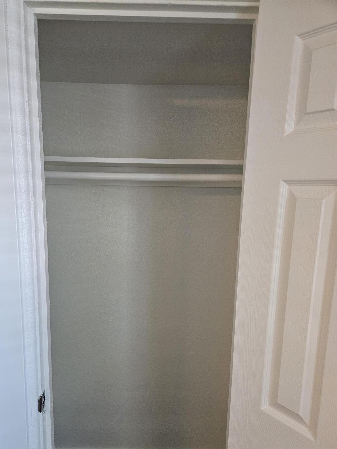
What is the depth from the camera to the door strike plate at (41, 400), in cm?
105.1
